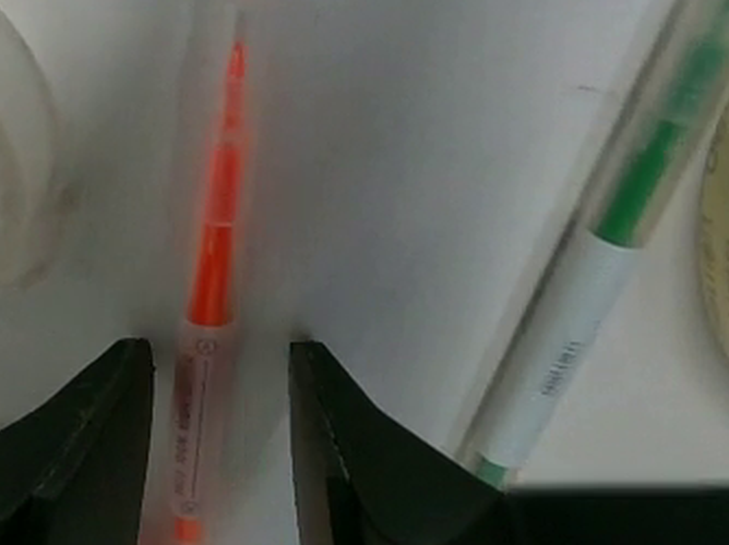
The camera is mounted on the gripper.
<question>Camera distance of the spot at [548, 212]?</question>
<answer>approximately 13.8 centimetres</answer>
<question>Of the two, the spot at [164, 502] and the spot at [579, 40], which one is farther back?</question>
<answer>the spot at [164, 502]</answer>
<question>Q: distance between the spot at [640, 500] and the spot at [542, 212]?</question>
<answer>approximately 10.4 centimetres</answer>
